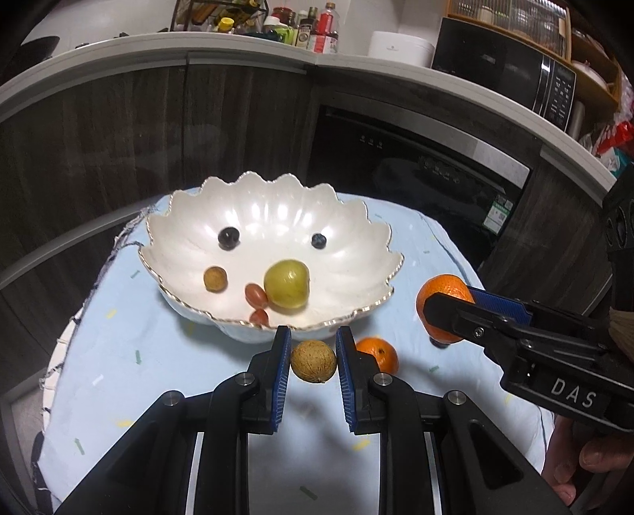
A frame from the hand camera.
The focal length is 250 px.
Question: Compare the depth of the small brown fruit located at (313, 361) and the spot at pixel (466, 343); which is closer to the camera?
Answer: small brown fruit located at (313, 361)

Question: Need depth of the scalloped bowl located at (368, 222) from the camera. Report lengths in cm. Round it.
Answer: 32

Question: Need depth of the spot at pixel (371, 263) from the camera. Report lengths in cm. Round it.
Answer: 29

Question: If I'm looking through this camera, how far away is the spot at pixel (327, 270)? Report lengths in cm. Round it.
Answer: 31

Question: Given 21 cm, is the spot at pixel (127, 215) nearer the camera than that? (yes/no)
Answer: No.

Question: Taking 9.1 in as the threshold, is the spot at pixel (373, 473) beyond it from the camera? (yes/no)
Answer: No.

